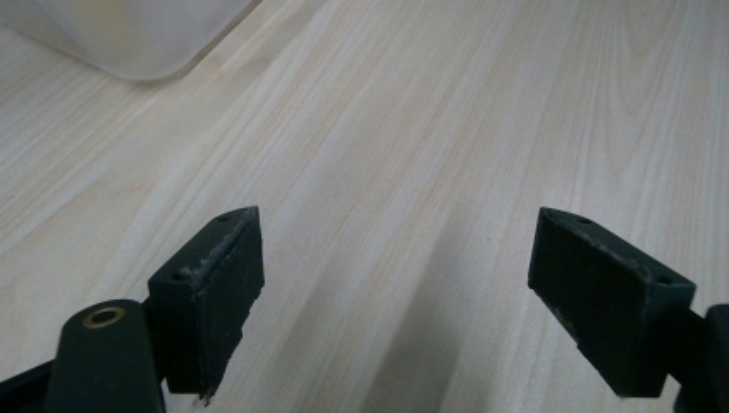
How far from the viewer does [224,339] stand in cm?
7.4

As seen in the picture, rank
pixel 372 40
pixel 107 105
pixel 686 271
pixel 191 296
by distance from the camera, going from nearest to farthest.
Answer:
pixel 191 296 < pixel 686 271 < pixel 107 105 < pixel 372 40

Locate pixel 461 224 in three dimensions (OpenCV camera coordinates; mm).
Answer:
(38, 7, 146)

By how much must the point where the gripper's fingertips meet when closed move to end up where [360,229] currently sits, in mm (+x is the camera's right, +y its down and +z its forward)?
(-11, 1, 29)

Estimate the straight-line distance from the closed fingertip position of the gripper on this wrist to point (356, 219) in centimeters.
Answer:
3.4

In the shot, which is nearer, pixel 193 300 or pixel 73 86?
pixel 193 300

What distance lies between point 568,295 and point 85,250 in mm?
155

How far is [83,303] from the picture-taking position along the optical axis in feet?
0.411

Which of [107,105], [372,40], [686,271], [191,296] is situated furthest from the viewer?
[372,40]

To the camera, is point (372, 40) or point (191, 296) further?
point (372, 40)

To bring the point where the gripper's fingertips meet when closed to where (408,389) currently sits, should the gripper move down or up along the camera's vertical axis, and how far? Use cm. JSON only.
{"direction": "down", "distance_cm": 5.1}

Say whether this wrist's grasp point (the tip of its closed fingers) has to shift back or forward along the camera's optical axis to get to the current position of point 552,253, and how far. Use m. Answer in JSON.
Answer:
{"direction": "back", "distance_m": 0.026}

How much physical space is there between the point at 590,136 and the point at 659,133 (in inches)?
1.35

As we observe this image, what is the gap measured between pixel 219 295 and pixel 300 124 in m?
0.105

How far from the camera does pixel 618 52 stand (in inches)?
7.69

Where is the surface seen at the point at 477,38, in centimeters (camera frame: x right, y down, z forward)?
(5.9, -8.8, 19.4)

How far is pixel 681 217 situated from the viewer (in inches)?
6.00

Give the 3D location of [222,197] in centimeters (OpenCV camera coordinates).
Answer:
(-5.6, -0.4, 14.6)

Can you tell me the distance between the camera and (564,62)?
7.45 inches

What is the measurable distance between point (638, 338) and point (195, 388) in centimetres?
8.0

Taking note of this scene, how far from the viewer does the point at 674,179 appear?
0.527 feet

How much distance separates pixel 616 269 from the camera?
7.0cm

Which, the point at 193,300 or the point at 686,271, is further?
the point at 686,271

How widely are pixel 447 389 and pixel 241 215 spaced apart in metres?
0.085

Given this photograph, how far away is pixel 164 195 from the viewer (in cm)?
14.5

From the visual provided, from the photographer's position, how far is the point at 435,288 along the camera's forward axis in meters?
0.134

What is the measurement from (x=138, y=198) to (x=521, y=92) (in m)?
0.175
